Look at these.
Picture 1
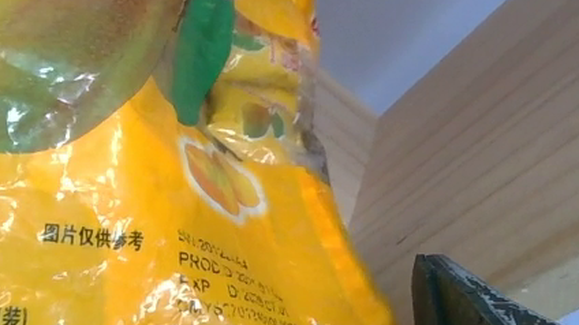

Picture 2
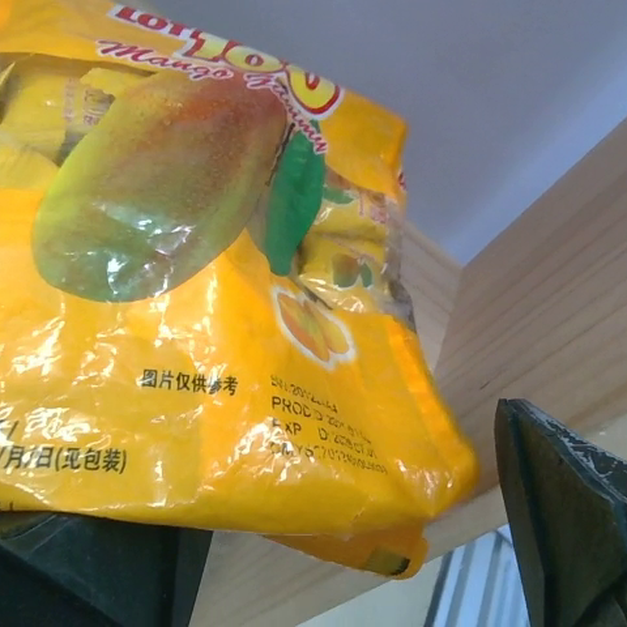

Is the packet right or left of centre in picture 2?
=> left
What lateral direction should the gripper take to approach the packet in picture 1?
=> left
